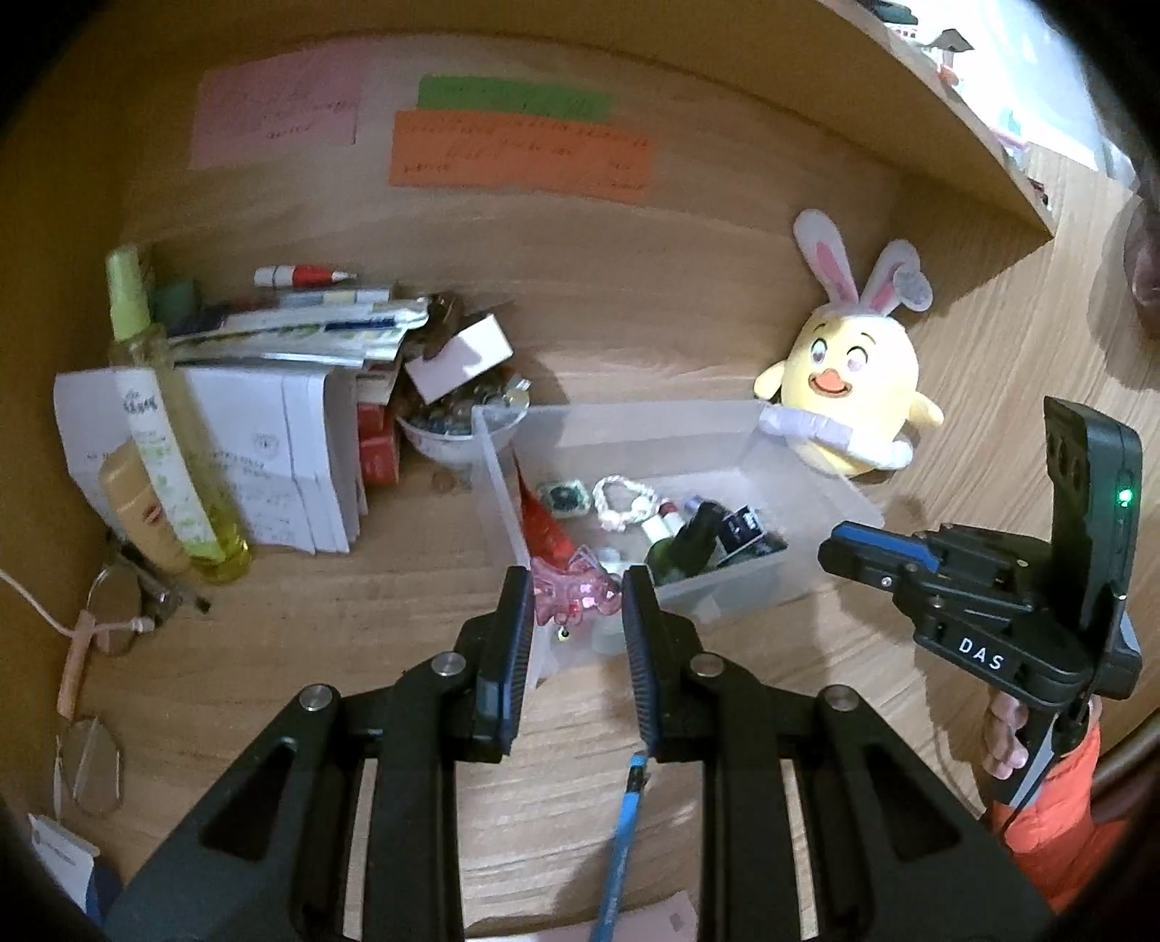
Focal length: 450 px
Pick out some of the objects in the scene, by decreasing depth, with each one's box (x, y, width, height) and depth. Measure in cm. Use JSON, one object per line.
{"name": "clear plastic bin", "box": [472, 400, 410, 284], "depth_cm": 39.2}
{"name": "yellow plush toy", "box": [754, 210, 189, 266], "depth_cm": 36.6}
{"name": "beaded bracelet", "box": [592, 475, 67, 57], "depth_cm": 32.3}
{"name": "white bowl", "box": [398, 410, 128, 60], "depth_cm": 31.3}
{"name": "red marker", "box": [254, 264, 103, 24], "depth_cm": 27.0}
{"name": "orange sticky note", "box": [389, 109, 264, 94], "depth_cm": 25.7}
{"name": "green sticky note", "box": [418, 75, 195, 47], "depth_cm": 24.0}
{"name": "small dark green bottle", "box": [645, 501, 83, 85], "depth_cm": 22.4}
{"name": "folded white paper", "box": [54, 367, 308, 185], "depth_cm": 20.5}

